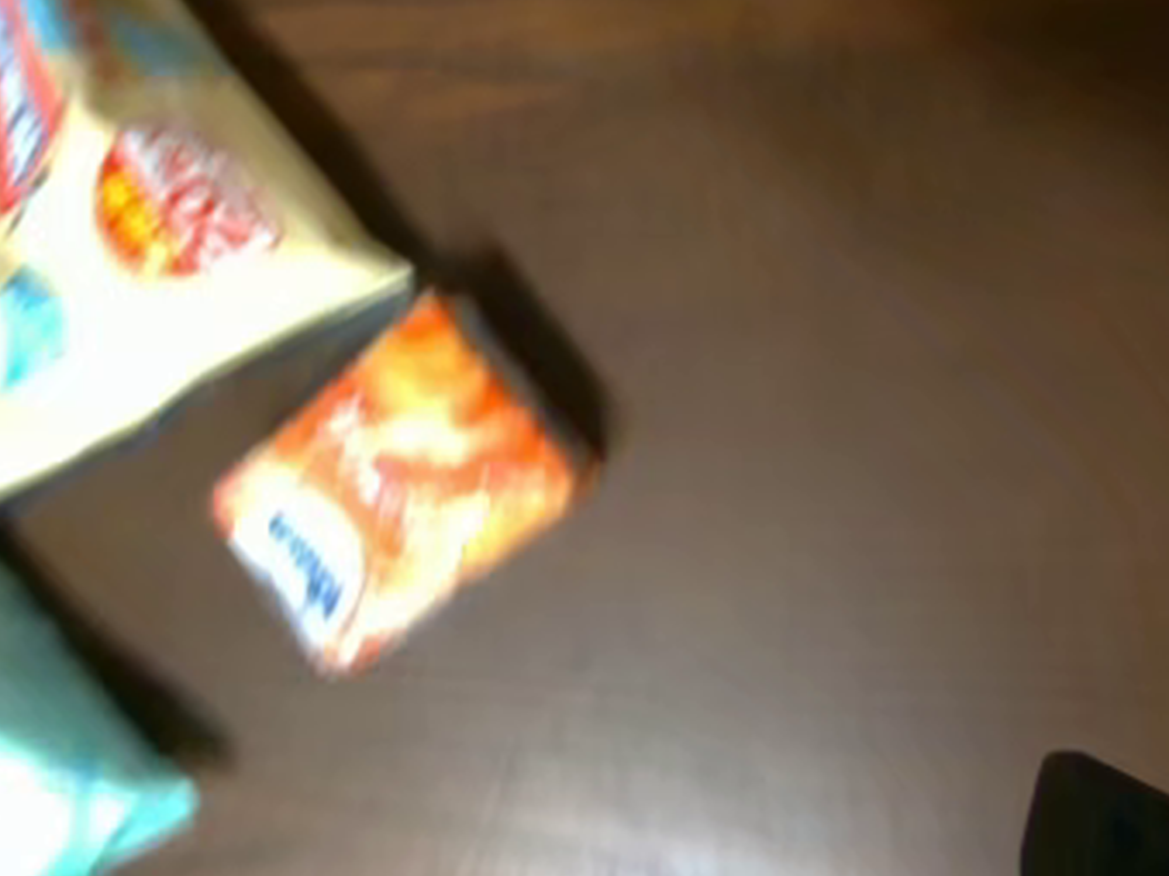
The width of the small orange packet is 2 inches.
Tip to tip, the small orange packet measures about 3 inches.
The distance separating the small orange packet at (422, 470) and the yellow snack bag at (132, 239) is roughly 3 inches.
